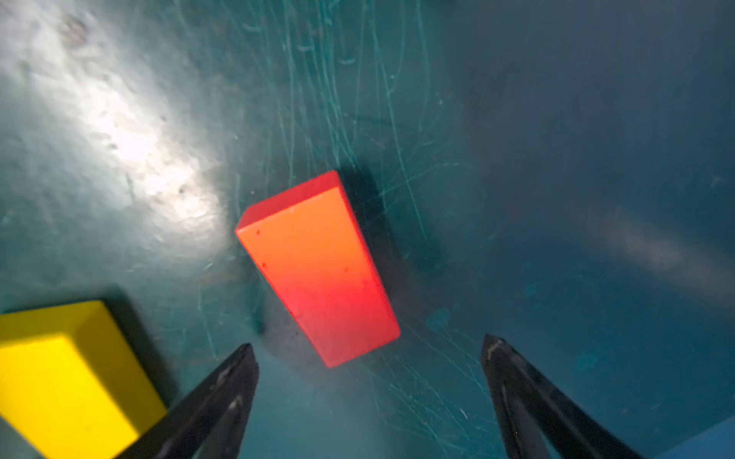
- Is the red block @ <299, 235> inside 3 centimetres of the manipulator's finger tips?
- no
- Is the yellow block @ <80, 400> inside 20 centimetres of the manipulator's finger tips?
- yes
